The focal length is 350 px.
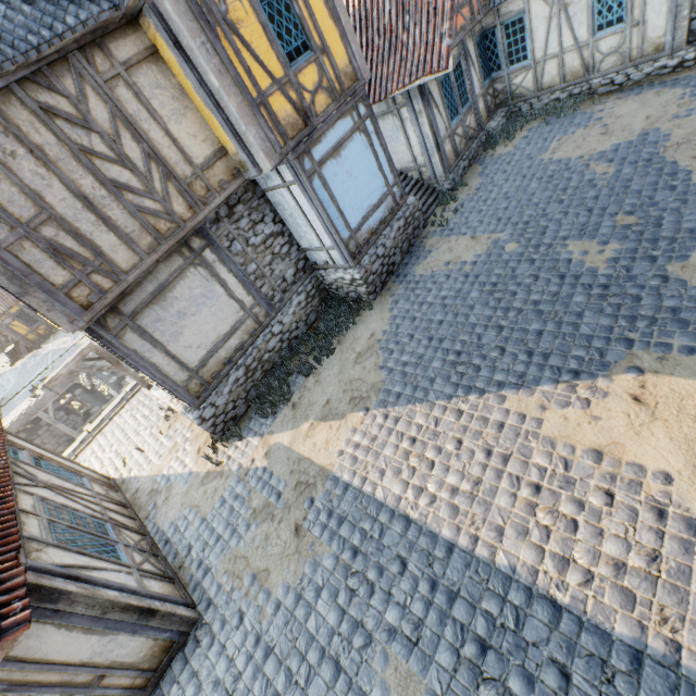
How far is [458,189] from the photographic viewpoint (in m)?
11.2

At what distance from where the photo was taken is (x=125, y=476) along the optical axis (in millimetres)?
9562

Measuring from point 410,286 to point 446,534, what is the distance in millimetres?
5940

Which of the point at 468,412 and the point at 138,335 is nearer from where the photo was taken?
the point at 468,412

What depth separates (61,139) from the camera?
5.38 meters

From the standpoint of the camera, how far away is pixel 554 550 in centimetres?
426

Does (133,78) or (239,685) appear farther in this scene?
(133,78)

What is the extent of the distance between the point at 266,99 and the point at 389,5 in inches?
219

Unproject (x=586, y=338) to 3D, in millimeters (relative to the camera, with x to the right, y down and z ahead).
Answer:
(4011, -155, 5848)

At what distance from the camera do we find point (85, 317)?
232 inches

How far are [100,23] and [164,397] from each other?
24.7 feet

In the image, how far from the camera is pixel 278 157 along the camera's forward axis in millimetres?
7113

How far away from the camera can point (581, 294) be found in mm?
6469

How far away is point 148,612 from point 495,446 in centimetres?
581

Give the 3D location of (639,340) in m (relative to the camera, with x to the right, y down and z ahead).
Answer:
(4.54, -0.11, 5.41)

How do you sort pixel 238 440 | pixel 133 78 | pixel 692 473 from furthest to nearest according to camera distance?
pixel 238 440
pixel 133 78
pixel 692 473

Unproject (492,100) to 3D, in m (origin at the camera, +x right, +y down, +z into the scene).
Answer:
(5.17, -8.88, 12.48)

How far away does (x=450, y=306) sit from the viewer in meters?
7.90

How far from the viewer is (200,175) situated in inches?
271

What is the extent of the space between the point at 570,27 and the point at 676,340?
35.5 ft

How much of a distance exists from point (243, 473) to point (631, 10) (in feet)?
51.2

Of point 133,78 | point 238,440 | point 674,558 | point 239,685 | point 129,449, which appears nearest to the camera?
point 674,558

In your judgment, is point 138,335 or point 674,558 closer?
point 674,558
